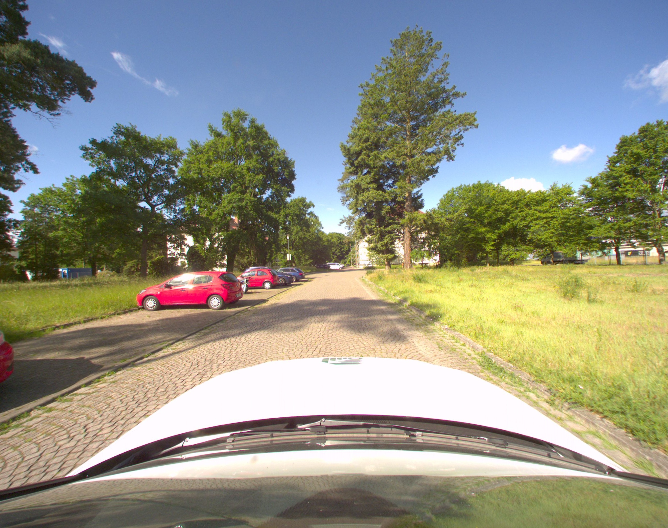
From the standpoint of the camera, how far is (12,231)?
3643 centimetres

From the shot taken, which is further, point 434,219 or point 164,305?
point 434,219

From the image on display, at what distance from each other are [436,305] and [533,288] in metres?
6.39

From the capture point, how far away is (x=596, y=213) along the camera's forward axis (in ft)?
82.9

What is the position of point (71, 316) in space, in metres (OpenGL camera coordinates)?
(-8.43, -1.67, -7.88)

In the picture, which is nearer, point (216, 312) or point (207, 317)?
point (207, 317)

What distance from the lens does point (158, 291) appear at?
382 inches

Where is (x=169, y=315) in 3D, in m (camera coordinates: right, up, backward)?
(-5.90, -1.83, -8.71)

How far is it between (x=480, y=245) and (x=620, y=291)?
2850 cm

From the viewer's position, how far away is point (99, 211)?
25.5 metres

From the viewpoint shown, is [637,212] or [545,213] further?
[545,213]

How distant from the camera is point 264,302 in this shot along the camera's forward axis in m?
11.5

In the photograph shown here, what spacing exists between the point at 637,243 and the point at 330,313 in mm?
28860

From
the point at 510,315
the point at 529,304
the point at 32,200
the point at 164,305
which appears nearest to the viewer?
the point at 510,315

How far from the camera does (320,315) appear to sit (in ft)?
24.4

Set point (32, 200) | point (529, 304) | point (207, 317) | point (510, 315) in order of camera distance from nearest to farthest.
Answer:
1. point (510, 315)
2. point (529, 304)
3. point (207, 317)
4. point (32, 200)

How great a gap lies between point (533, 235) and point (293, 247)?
60487 millimetres

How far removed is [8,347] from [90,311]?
6.30 metres

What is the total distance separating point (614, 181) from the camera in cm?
2121

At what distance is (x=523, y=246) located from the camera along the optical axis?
1300 inches

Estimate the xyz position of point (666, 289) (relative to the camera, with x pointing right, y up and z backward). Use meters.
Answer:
(12.39, -1.00, -9.44)

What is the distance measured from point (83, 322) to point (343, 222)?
103 feet

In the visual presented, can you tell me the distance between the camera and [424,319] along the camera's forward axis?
686 cm
